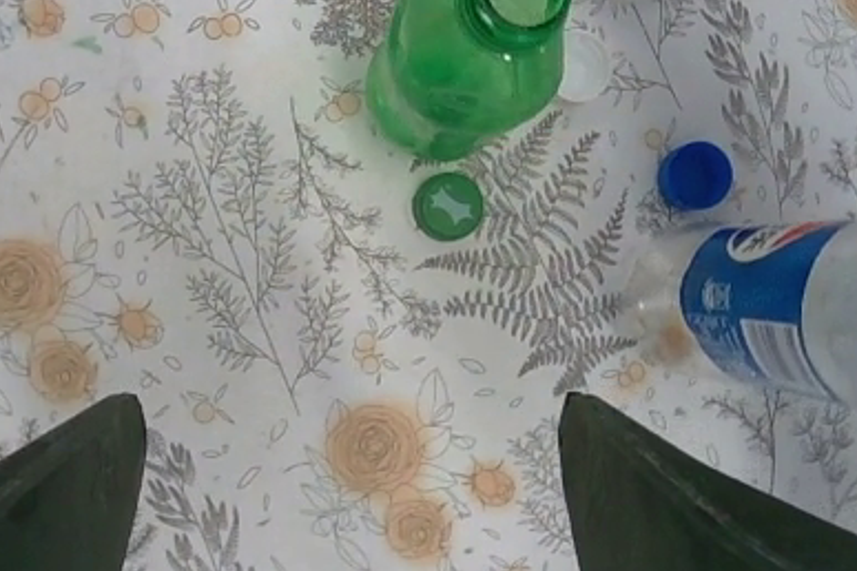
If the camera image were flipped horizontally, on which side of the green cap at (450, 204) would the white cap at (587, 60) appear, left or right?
Left.
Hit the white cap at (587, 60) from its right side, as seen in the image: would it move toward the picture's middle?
Yes.
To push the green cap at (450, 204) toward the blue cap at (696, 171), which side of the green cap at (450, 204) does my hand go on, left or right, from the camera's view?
Left.
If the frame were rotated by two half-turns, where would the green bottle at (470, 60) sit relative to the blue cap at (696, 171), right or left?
Left.
